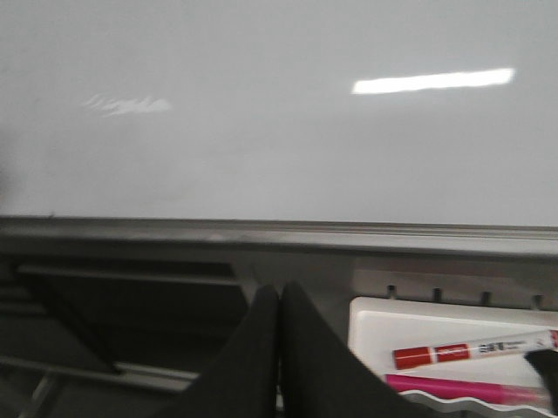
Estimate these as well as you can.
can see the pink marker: YES
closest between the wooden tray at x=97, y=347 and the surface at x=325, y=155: no wooden tray in view
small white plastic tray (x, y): x=384, y=326
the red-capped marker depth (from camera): 37.7 cm
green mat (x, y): no green mat in view
